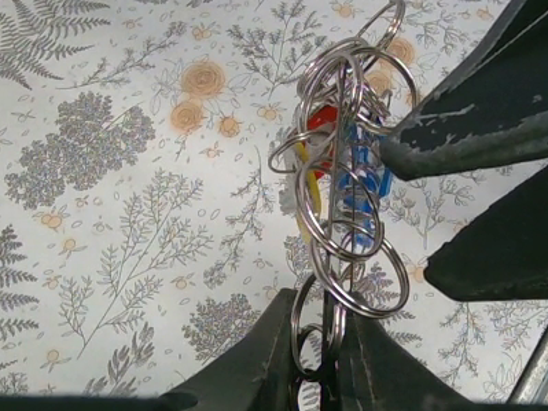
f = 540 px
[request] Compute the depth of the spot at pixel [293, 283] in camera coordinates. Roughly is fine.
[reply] Approximately 43 cm.
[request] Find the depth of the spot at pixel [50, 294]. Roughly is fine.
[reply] It's roughly 43 cm from the lens.
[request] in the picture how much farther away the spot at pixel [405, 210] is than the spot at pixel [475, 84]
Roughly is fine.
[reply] Looks like 36 cm.
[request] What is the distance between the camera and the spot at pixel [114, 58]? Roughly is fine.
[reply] Its depth is about 51 cm.
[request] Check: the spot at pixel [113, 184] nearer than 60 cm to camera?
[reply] yes
